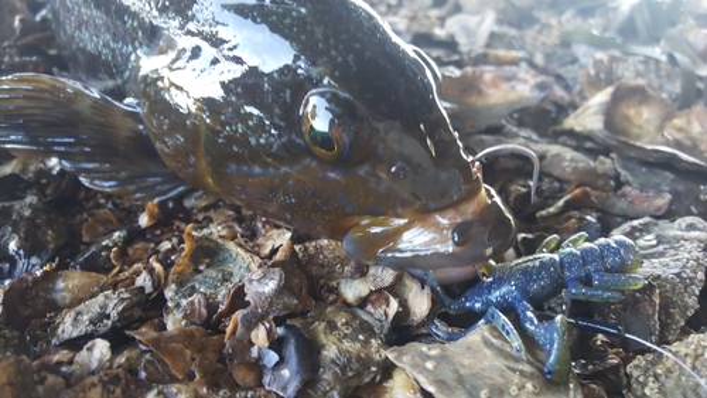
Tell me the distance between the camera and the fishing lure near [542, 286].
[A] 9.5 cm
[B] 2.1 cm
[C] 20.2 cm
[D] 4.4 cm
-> C
